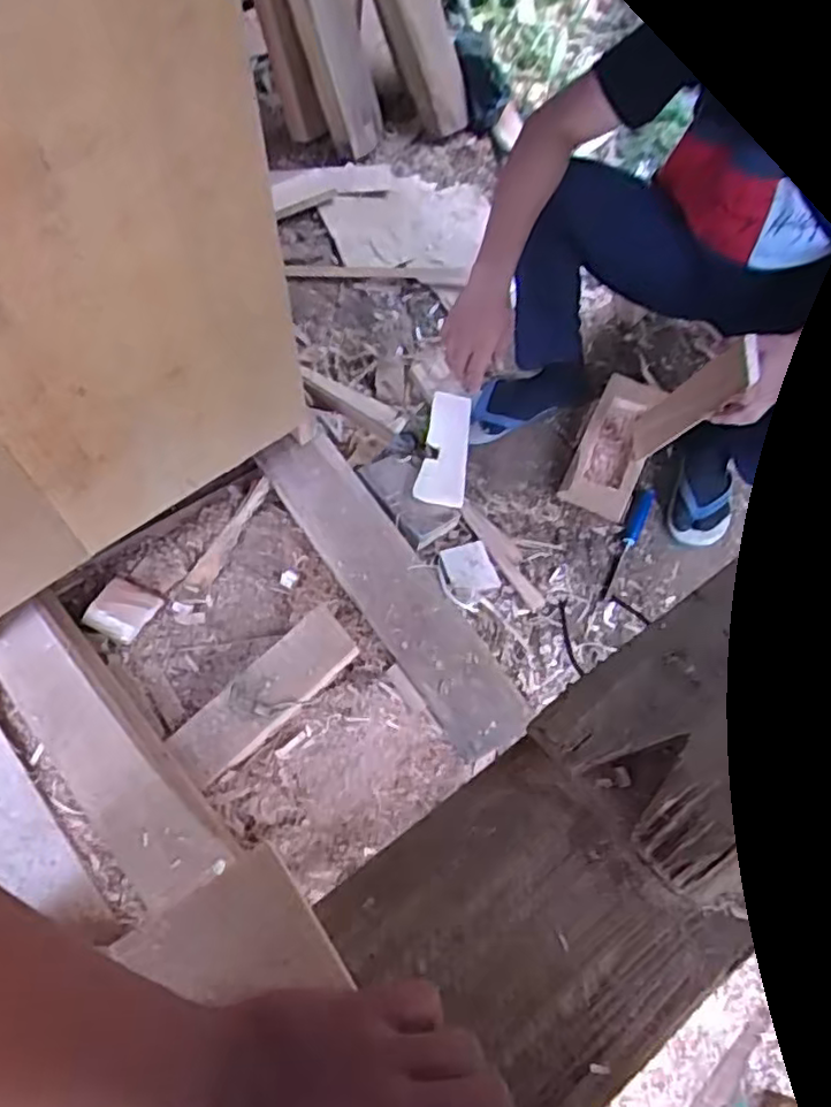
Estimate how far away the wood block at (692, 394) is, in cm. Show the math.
Edges: (632, 453), (758, 350)
Physical size ≈ 26.8 cm
Size in the image = √((758 - 632)² + (453 - 350)²) = 163 px
Focal length ≈ 760 px
Distance from the camera = focal length × physical size / size in the image = 760 × 26.8 / 163 = 125.0 cm
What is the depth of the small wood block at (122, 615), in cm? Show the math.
Edges: (138, 585), (106, 638)
Physical size ≈ 9.7 cm
Size in the image = √((138 - 106)² + (638 - 585)²) = 62 px
Distance from the camera = focal length × physical size / size in the image = 760 × 9.7 / 62 = 118.9 cm
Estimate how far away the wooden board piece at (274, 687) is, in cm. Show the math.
Edges: (184, 770), (342, 628)
Physical size ≈ 31.1 cm
Size in the image = √((342 - 184)² + (770 - 628)²) = 212 px
Distance from the camera = focal length × physical size / size in the image = 760 × 31.1 / 212 = 111.5 cm
